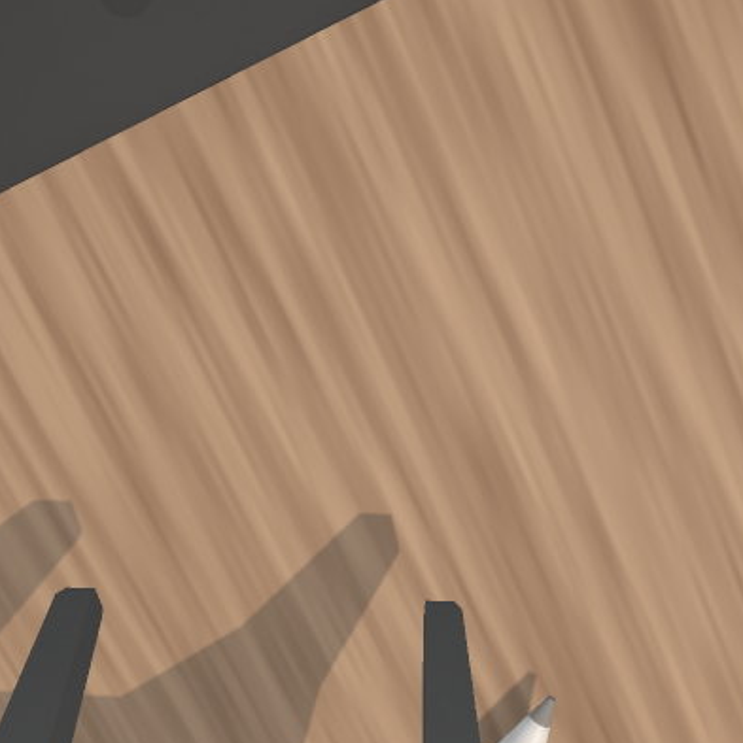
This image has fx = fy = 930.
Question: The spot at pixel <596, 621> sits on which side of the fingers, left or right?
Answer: right

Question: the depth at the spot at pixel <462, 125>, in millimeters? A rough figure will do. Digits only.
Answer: 132

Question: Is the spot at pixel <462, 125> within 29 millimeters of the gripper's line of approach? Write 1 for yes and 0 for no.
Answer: 0

